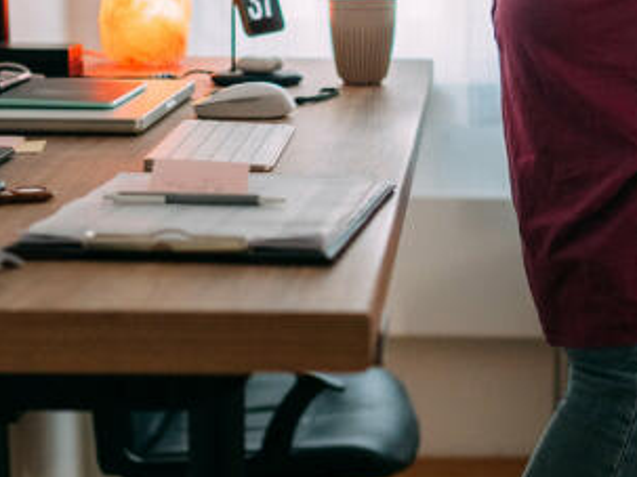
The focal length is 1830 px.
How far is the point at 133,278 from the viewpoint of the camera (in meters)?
1.03

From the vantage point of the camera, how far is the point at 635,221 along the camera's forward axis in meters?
1.27

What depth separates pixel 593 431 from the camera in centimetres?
130

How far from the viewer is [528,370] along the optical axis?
3.69 m

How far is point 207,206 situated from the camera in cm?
119

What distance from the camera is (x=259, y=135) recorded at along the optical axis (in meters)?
1.65

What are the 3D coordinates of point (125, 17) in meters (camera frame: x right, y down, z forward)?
(-0.24, -0.28, 2.39)

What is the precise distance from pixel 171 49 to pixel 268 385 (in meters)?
0.50

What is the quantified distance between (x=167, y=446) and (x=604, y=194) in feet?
3.95

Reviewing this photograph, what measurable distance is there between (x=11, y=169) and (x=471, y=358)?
2323 mm

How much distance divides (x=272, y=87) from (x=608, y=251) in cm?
66

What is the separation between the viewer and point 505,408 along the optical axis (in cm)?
372

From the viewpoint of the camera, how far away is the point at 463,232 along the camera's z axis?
3.55 metres

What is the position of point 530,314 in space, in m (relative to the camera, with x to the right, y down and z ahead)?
(0.42, 0.15, 3.58)

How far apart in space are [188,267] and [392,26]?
1262 millimetres

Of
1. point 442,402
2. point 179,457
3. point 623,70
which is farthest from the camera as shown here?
point 442,402

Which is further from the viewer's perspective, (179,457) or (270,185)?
(179,457)

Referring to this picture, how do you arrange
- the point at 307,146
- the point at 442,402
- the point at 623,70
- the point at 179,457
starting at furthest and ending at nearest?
1. the point at 442,402
2. the point at 179,457
3. the point at 307,146
4. the point at 623,70

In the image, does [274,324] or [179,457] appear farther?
[179,457]

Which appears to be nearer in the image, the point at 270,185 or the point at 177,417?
the point at 270,185

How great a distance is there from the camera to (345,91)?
2202 millimetres

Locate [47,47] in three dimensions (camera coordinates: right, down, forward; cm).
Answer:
(-31, -22, 218)

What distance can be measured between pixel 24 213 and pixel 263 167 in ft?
0.80
